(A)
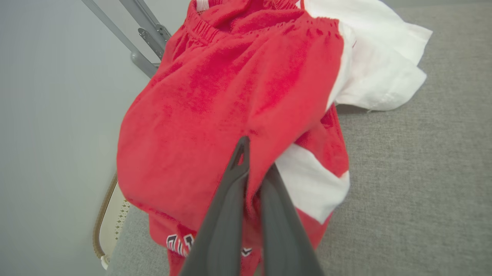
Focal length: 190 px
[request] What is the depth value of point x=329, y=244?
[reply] 104mm
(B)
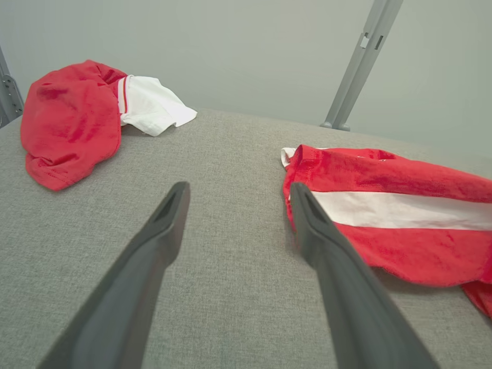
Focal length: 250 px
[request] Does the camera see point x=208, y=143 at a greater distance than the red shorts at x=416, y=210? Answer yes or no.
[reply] yes
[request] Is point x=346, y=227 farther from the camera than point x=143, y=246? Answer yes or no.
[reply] yes
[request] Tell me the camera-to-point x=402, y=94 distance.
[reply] 706mm
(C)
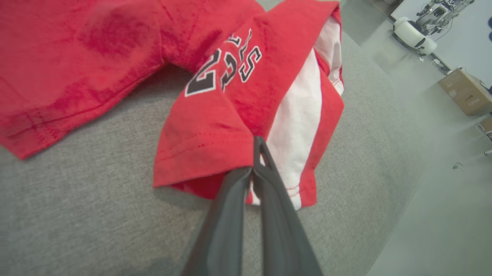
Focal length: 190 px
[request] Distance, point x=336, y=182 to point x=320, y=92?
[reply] 94mm
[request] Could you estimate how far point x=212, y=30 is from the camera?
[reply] 126mm
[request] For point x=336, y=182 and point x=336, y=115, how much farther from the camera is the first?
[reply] 31mm
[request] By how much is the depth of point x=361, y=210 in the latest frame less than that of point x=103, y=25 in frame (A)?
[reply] 246mm
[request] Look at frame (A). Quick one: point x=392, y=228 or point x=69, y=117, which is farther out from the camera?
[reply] point x=69, y=117
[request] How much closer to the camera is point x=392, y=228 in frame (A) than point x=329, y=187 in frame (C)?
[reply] 78mm
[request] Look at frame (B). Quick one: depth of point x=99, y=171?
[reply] 257mm
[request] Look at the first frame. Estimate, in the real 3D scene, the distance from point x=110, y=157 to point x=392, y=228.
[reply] 513mm
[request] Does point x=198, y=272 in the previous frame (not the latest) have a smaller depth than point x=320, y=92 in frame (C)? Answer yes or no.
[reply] no
